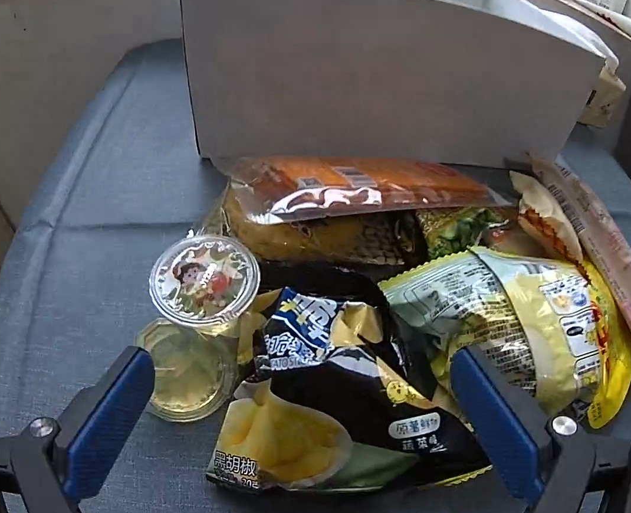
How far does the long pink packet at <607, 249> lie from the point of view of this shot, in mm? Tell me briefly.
177 mm from the camera.
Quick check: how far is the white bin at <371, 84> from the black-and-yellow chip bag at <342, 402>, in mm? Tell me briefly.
Estimated: 175 mm.
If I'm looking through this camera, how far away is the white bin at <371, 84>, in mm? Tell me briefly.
195 mm from the camera.
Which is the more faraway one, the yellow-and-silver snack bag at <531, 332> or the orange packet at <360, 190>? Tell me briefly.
Farther: the orange packet
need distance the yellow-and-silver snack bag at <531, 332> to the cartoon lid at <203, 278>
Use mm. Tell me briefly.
approx 130 mm
